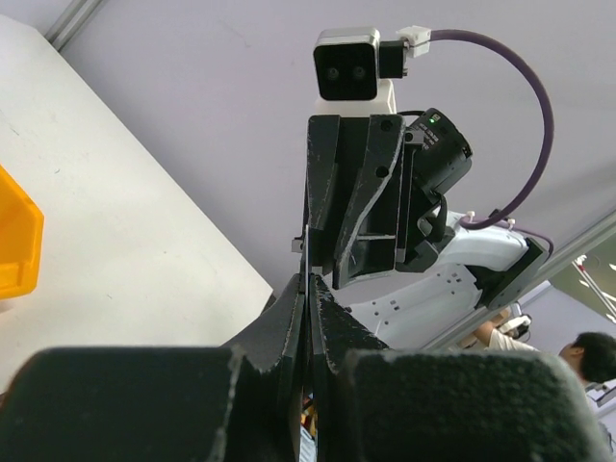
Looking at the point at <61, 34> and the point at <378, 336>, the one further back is the point at <61, 34>.
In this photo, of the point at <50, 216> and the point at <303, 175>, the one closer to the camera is the point at <50, 216>.
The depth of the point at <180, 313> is 19.6 inches.
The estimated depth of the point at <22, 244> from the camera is 11.9 inches.
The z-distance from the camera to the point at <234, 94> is 30.4 inches.
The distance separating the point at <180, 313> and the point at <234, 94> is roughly 18.8 inches.
